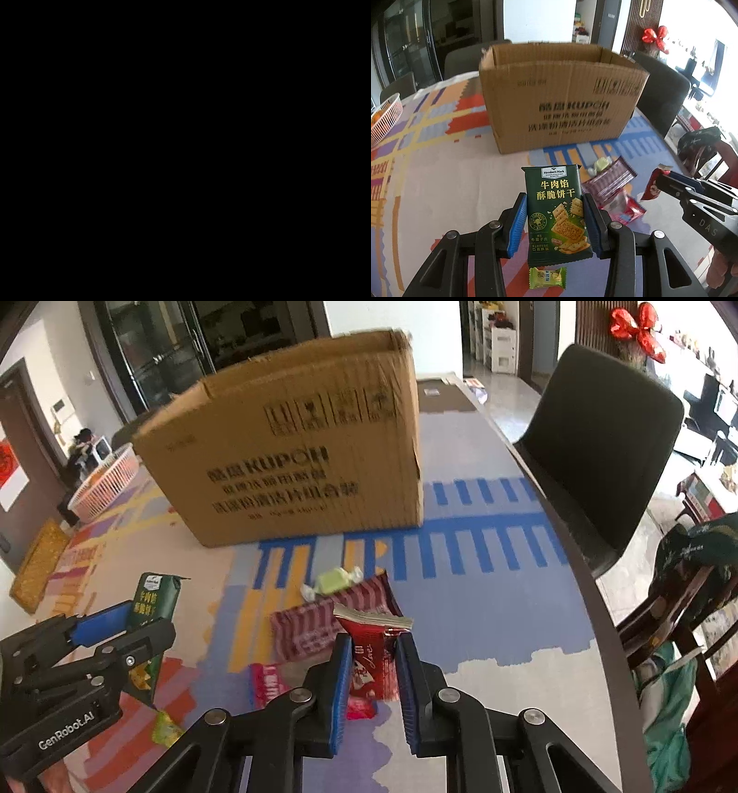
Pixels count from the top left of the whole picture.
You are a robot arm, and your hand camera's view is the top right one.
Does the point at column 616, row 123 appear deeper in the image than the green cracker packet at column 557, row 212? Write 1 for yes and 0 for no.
1

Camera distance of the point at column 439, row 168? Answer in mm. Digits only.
219

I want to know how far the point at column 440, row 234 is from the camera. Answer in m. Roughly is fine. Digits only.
0.15

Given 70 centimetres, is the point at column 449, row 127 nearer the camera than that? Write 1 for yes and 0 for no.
1

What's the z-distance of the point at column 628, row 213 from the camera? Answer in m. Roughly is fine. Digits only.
0.18

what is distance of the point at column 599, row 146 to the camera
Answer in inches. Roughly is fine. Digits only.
11

